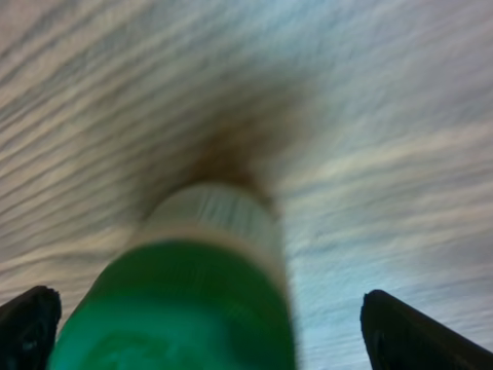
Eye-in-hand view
**Question:** Give me the side offset to the green-lidded jar at pixel [182, 308], measured from the fingertips. Answer in millimetres.
**Answer:** left 8

**Question:** Find the depth of the green-lidded jar at pixel [182, 308]. Answer in millimetres. Digits only.
**Answer:** 78

